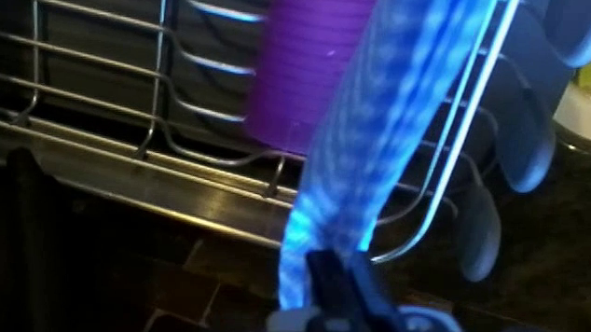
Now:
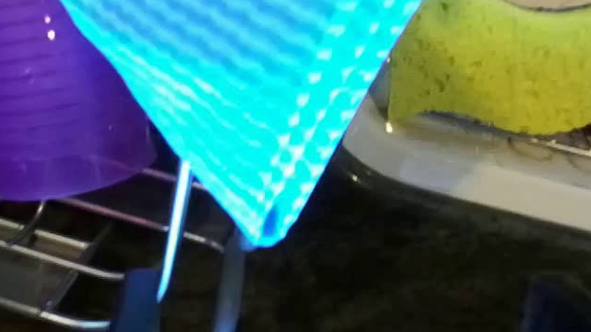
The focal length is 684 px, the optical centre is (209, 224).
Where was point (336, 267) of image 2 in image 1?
[529, 219]
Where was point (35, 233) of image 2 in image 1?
[277, 189]
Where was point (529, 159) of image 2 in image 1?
out of view
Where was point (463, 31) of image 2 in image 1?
out of view
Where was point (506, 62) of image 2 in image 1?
out of view
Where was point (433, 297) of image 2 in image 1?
out of view
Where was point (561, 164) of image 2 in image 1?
out of view
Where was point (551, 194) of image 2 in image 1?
out of view
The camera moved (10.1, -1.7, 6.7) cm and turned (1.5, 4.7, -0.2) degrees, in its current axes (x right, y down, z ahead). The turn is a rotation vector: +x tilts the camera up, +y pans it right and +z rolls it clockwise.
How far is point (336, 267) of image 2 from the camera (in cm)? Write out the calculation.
Same point in image 1: (529, 219)
Lens distortion: small
Corrected for the turn = (529, 219) rotated by (-1.5, -4.7, 0.2) degrees = (463, 238)
Disparity in x = 463 - 336 = 127 px
Pixels from centre = 463 - 209 = 254 px
Depth = (focal length * move right - pixels from centre * move ahead) / disparity = (684 * 10.1 - 254 * 6.7) / 127 = (6908.4 - 1701.8) / 127 = 5206.6 / 127 = 41.0 cm
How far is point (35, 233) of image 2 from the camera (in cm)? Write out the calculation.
Same point in image 1: (277, 189)
Lens distortion: small
Corrected for the turn = (277, 189) rotated by (-1.5, -4.7, 0.2) degrees = (221, 207)
Disparity in x = 221 - 35 = 186 px
Pixels from centre = 221 - 209 = 12 px
Depth = (focal length * move right - pixels from centre * move ahead) / disparity = (684 * 10.1 - 12 * 6.7) / 186 = (6908.4 - 80.4) / 186 = 6828 / 186 = 36.7 cm
